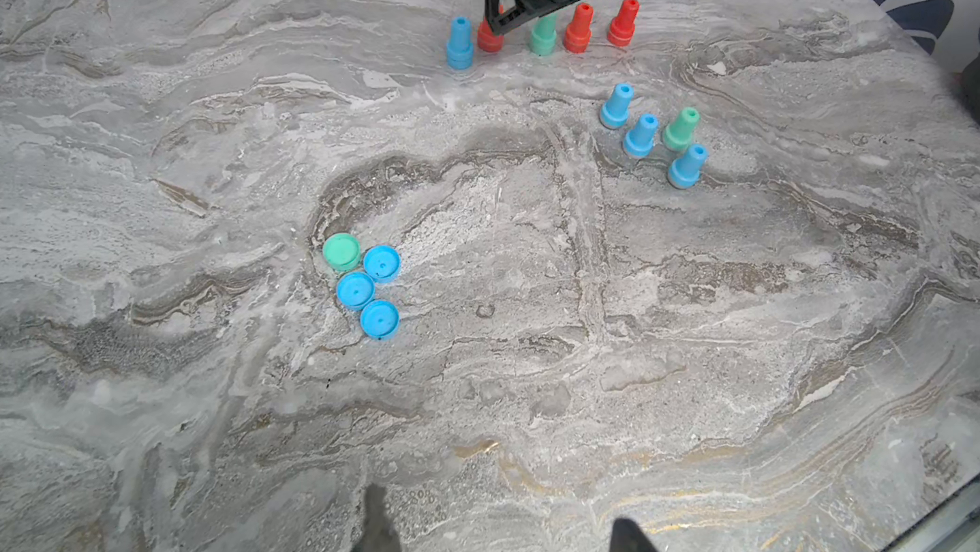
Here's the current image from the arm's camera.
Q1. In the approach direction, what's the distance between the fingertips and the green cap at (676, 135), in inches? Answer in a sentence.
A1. The remaining forward travel before the fingers are even with the green cap at (676, 135) is 14.5 in.

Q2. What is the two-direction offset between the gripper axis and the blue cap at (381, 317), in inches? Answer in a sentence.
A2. The sideways and vertical offset from the gripper's axis to the blue cap at (381, 317) is 3.4 in left and 3.0 in down.

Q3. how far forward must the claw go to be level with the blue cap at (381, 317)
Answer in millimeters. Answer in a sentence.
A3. The approach depth from the fingertips to the blue cap at (381, 317) is about 218 mm.

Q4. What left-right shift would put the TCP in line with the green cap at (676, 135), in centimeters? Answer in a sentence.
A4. The lateral shift required before the jaws line up with the green cap at (676, 135) is 15.6 cm right.

